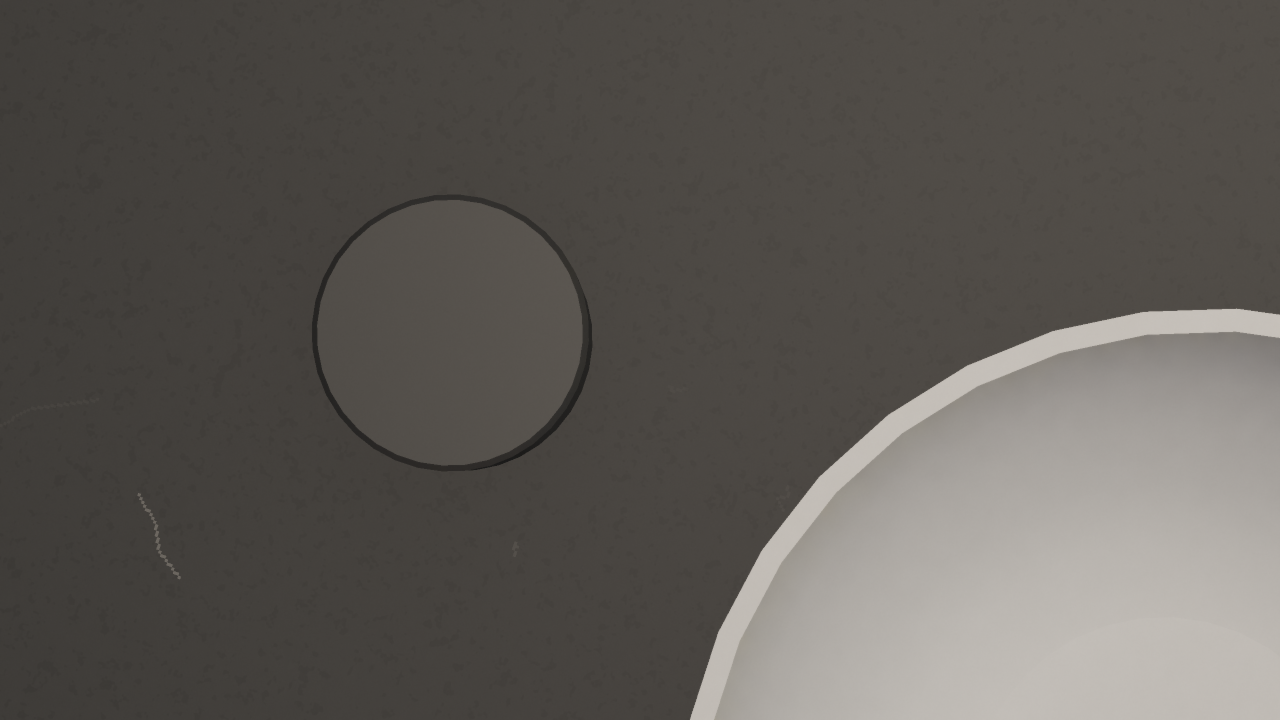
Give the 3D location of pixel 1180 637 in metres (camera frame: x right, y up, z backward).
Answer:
(0.077, -0.039, -0.502)

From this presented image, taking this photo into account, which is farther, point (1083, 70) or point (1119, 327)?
point (1083, 70)

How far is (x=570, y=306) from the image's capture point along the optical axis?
0.48m

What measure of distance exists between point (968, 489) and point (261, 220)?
0.11 meters

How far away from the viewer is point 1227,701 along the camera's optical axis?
1.646ft

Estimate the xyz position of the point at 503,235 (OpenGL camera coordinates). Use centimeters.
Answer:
(-1.9, 1.7, -48.1)

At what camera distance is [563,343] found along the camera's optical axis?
480 millimetres

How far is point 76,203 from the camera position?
1.668ft

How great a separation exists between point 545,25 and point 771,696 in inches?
4.07

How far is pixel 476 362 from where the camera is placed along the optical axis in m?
0.48

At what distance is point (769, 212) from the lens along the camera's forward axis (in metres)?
0.51

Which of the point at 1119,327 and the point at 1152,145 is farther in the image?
the point at 1152,145

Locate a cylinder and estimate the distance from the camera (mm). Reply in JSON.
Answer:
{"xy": [451, 333], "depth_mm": 480}

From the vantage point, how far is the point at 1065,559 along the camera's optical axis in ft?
1.64

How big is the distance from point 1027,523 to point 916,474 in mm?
25

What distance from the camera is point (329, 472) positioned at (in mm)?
507

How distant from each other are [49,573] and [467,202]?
0.278 ft
